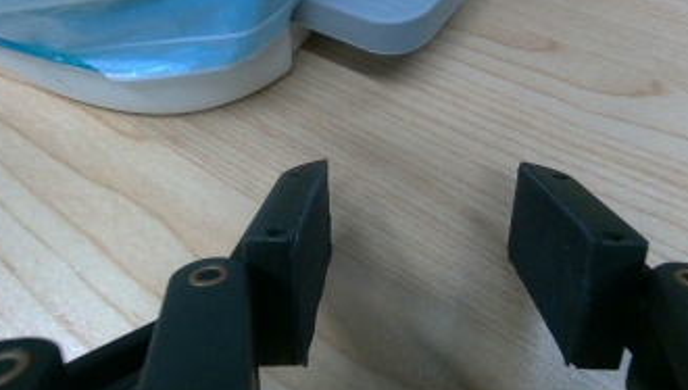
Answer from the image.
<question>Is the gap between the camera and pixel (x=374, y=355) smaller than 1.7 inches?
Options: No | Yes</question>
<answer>No</answer>
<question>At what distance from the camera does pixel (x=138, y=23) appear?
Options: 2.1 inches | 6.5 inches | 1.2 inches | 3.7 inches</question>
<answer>3.7 inches</answer>
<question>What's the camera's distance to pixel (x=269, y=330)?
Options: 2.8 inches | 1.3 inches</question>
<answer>2.8 inches</answer>
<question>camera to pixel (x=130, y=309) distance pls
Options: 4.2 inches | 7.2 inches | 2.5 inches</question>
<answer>4.2 inches</answer>
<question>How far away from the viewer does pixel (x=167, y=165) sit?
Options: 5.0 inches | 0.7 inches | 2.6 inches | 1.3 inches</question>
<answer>5.0 inches</answer>
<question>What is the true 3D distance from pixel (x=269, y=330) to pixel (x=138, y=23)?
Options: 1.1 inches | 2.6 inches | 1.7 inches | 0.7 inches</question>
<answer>2.6 inches</answer>
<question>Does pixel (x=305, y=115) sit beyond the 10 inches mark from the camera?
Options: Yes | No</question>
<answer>No</answer>
